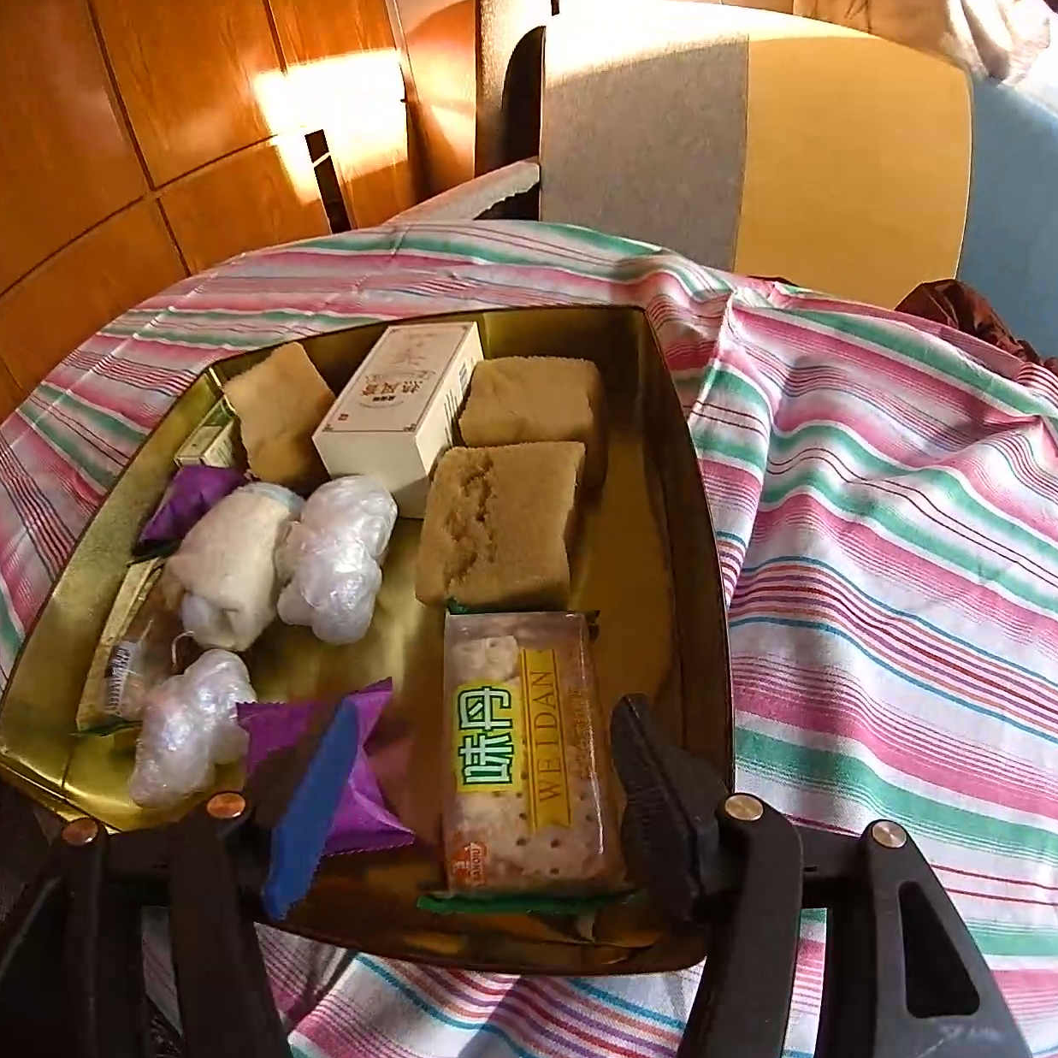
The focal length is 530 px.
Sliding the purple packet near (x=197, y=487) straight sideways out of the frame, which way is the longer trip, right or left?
right
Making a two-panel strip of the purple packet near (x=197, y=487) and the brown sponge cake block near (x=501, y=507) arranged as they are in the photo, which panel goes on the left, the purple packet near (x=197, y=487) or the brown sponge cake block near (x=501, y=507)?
the purple packet
